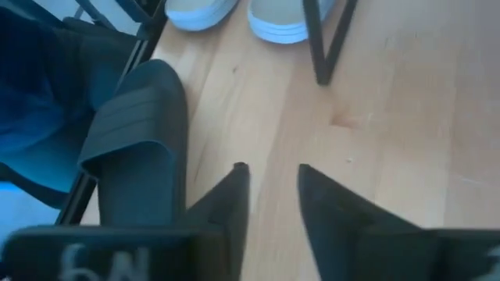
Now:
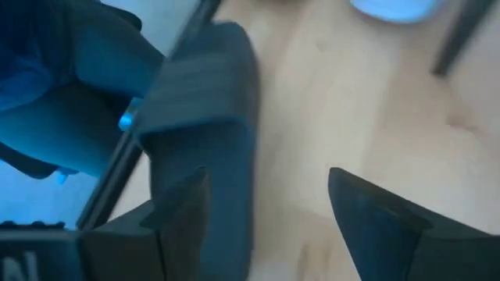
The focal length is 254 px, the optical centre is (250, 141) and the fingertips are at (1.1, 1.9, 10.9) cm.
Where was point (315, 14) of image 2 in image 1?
[229, 43]
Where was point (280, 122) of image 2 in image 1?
[206, 137]
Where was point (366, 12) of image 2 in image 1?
[267, 39]
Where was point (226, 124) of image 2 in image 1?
[154, 146]
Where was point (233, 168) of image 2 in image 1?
[159, 181]
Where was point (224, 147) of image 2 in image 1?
[152, 163]
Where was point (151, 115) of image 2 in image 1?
[87, 146]
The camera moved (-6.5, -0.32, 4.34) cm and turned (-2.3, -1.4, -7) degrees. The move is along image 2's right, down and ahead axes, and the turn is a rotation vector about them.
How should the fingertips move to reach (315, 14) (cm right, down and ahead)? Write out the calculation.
In image 1: (229, 43)
Lens distortion: small
Corrected for the turn = (229, 43) rotated by (2.3, 1.4, 7) degrees = (248, 30)
Parallax in x = 248 - 315 = -67 px
Pixels from centre = 248 - 250 = -2 px
Depth = (focal length * move right - pixels from centre * move ahead) / parallax = (254 * (-6.5) - (-2) * 4.34) / (-67) = (-1651 - (-8.68)) / (-67) = -1642.32 / (-67) = 24.5 cm
Right of the camera: about 6.3 cm
Down from the camera: about -12.4 cm
From the fingertips = (right, down, depth) - fingertips = (6.3, -12.4, 24.5) - (1.1, 1.9, 10.9) = (5.2, -14.3, 13.6) cm
Between the fingers? no
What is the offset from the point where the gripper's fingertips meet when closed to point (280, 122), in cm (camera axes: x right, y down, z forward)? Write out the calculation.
In image 1: (206, 137)
Lens distortion: small
Corrected for the turn = (206, 137) rotated by (2.3, 1.4, 7) degrees = (214, 122)
Parallax in x = 214 - 280 = -66 px
Pixels from centre = 214 - 250 = -36 px
Depth = (focal length * move right - pixels from centre * move ahead) / parallax = (254 * (-6.5) - (-36) * 4.34) / (-66) = (-1651 - (-156.24)) / (-66) = -1494.76 / (-66) = 22.6 cm
Right of the camera = (x - centre x) * depth / focal length = (280 - 250) * 22.6 / 254 = 2.7 cm
Down from the camera = (y - centre y) * depth / focal length = (122 - 141) * 22.6 / 254 = -1.7 cm
From the fingertips = (right, down, depth) - fingertips = (2.7, -1.7, 22.6) - (1.1, 1.9, 10.9) = (1.6, -3.6, 11.7) cm
Between the fingers? no
